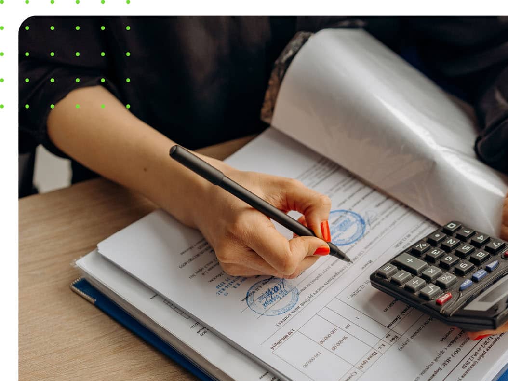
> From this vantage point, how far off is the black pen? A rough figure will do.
51 centimetres
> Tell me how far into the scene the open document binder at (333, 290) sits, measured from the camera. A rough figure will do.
52 centimetres
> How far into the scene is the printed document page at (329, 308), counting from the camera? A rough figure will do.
51 centimetres
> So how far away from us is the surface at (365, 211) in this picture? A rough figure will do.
58 centimetres
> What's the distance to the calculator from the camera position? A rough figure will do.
50 centimetres
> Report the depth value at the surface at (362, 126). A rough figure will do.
60 centimetres
